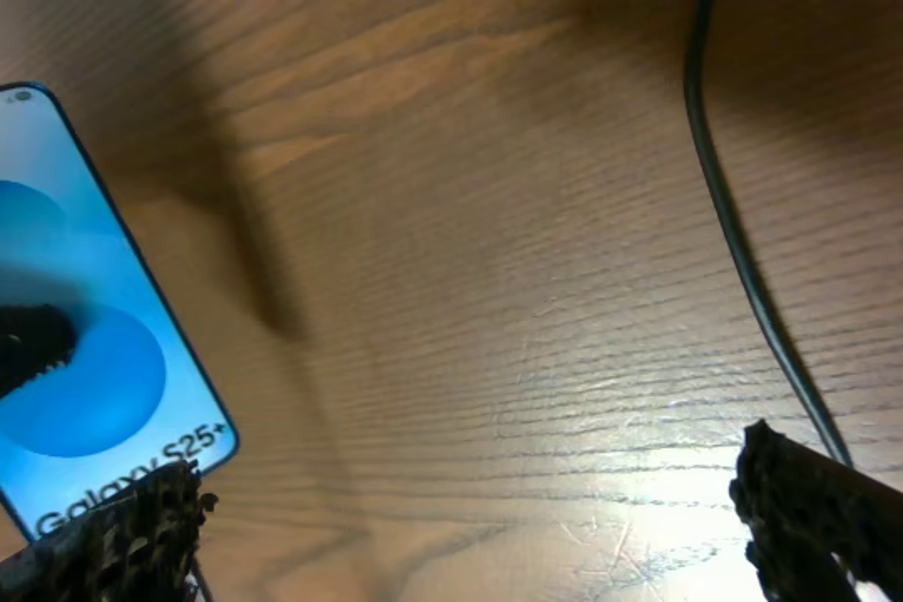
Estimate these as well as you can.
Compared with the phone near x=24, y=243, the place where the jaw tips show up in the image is lower.
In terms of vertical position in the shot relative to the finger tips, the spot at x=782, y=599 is further down.
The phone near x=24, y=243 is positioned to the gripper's left.
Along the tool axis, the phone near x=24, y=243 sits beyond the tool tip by 0.098 metres.
